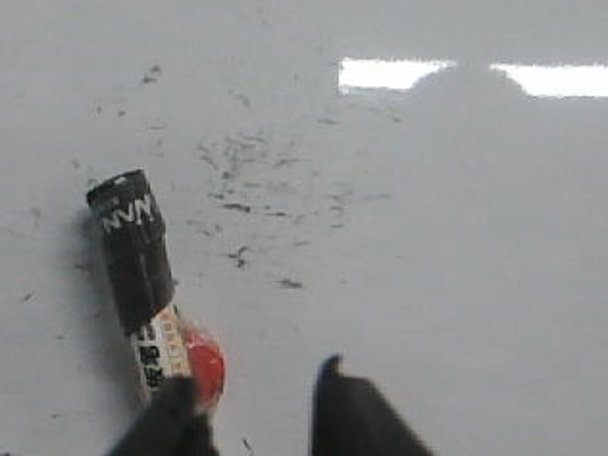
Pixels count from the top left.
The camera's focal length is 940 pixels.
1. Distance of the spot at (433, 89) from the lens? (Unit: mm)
303
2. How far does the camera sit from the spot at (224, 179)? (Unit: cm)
30.5
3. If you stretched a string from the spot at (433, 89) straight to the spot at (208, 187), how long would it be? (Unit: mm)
79
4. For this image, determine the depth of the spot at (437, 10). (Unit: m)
0.300
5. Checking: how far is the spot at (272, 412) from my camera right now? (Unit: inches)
12.4
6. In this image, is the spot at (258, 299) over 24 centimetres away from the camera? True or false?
True
